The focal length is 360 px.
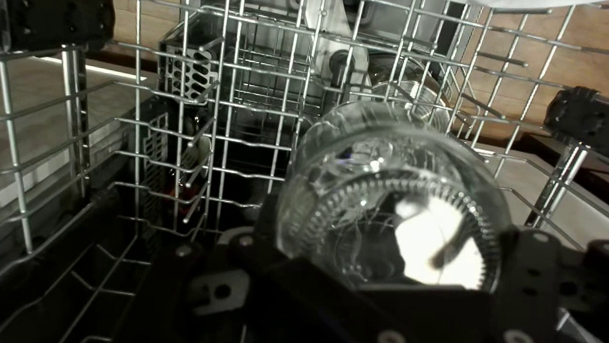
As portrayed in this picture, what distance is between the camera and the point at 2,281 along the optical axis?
28.2cm

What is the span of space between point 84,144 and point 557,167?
517 mm

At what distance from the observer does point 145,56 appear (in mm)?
968

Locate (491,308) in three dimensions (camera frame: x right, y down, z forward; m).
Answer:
(0.045, 0.033, 0.086)

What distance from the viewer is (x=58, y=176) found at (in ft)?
1.43

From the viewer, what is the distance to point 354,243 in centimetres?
13.4

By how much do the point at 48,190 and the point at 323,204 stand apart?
41.9cm

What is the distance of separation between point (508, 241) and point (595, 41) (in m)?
1.13

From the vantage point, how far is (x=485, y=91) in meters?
1.00

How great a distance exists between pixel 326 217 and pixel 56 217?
1.127ft

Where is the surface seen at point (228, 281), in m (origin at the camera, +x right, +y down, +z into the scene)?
(-0.024, 0.034, 0.112)

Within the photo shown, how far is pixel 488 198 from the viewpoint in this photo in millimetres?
126

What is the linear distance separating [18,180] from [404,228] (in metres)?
0.30

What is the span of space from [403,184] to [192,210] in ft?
1.16

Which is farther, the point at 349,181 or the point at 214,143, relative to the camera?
the point at 214,143

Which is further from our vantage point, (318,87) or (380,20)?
(380,20)

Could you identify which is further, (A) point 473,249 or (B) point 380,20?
(B) point 380,20

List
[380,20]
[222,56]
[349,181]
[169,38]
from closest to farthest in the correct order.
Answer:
[349,181] < [222,56] < [169,38] < [380,20]

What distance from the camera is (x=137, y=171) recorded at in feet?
1.40

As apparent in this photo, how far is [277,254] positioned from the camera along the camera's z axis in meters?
0.11

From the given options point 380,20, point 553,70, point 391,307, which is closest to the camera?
point 391,307

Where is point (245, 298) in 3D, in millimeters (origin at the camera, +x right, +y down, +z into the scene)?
(-19, 40, 114)

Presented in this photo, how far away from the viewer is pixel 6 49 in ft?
0.77
